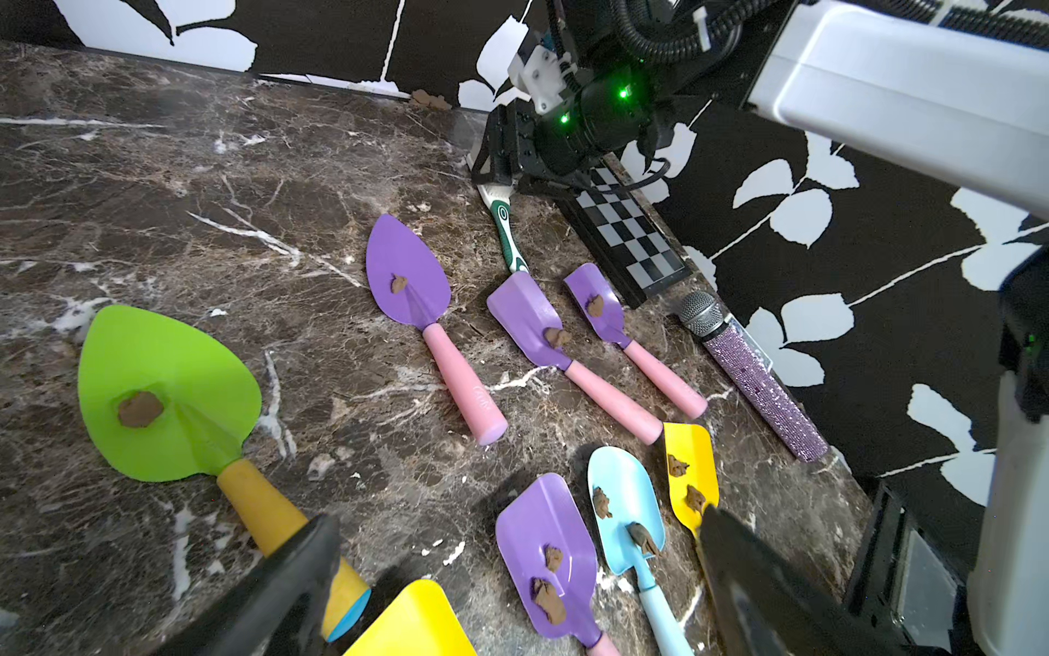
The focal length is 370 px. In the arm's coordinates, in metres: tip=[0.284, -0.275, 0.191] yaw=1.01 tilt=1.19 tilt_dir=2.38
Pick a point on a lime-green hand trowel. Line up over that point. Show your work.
Lime-green hand trowel: pixel (169, 392)
Spot straight below the gripper: (381, 585)
Offset right in the image ≈ -0.142 m
Offset up in the image ≈ 0.083 m
Image right, in the arm's axes = (cos(yaw), sin(yaw)) = (cos(1.01), sin(1.01)) = (0.532, 0.847)
Image up, in the arm's axes = (-sin(yaw), cos(yaw)) = (-0.847, 0.532)
Move = offset right · image right + offset up · image up = -0.142 · (0.532, 0.847) + 0.083 · (-0.847, 0.532) = (-0.146, -0.076) m
Target = tip + move = (0.284, -0.275) + (-0.146, -0.076) = (0.138, -0.351) m
Length of the move = √((-0.146)² + (-0.076)²) = 0.165 m
Lined up before moving (within 0.02 m)? 0.165 ≥ 0.02, so no
